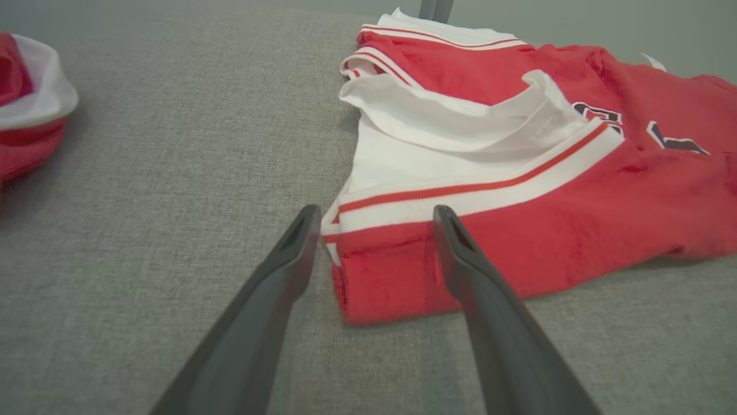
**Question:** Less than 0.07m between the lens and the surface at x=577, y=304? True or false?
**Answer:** False.

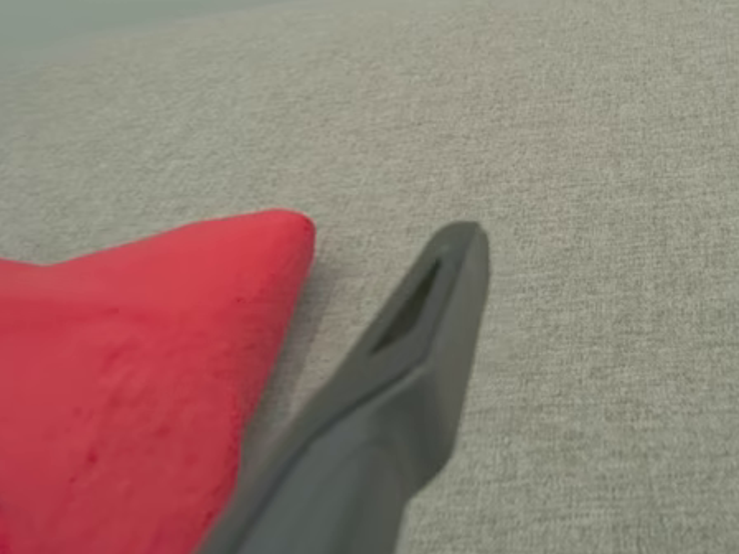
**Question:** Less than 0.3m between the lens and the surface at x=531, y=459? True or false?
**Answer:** True.

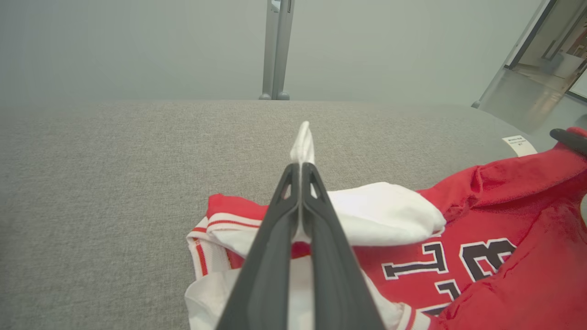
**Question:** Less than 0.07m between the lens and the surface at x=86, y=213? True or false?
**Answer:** False.

